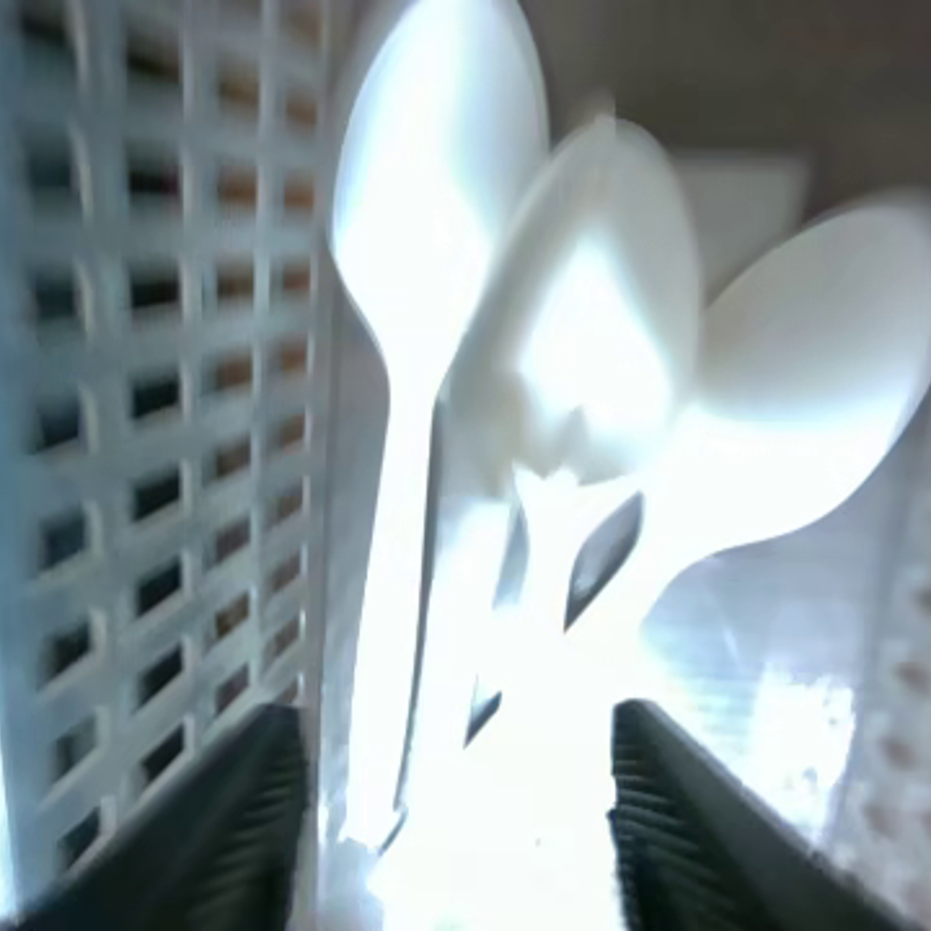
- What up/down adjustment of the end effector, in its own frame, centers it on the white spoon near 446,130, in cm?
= 6.4 up
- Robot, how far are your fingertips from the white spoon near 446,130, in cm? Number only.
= 9.8
